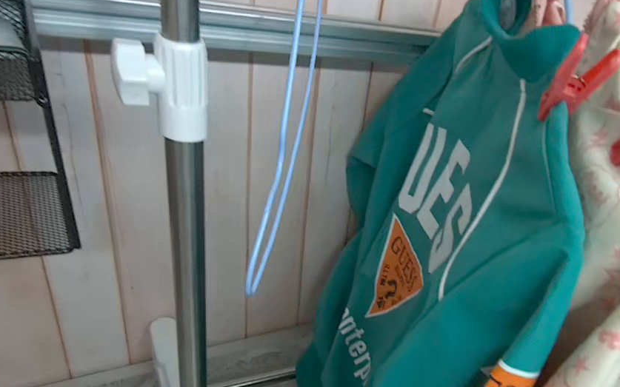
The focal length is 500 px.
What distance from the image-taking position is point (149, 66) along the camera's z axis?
300mm

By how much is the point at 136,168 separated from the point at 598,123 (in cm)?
43.5

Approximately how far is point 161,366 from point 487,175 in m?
0.42

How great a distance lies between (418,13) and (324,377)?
1.272 ft

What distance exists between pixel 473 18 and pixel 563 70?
0.19m

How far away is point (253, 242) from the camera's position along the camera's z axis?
2.127 feet

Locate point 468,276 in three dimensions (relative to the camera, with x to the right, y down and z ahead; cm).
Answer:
(9.3, 4.5, 27.9)

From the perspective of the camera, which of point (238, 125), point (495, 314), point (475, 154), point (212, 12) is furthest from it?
point (238, 125)

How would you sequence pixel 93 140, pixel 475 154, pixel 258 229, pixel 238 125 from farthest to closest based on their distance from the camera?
pixel 258 229
pixel 238 125
pixel 93 140
pixel 475 154

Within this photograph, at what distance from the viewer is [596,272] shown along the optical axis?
9.15 inches

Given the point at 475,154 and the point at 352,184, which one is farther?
the point at 352,184

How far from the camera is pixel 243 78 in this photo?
21.83 inches

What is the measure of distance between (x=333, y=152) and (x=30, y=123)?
11.62 inches

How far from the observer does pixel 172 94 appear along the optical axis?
30.6cm

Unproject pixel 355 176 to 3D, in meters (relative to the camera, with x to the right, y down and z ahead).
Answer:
(0.060, -0.017, 0.642)

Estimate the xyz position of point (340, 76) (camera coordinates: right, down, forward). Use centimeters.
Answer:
(3.9, -11.6, 59.1)

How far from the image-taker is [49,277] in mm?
566

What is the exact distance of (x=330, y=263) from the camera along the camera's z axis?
711 millimetres

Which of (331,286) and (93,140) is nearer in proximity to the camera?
(93,140)

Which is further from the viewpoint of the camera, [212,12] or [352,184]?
[352,184]

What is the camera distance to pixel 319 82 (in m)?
0.59

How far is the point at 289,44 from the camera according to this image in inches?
20.31

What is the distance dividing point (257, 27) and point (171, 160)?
21.7 cm
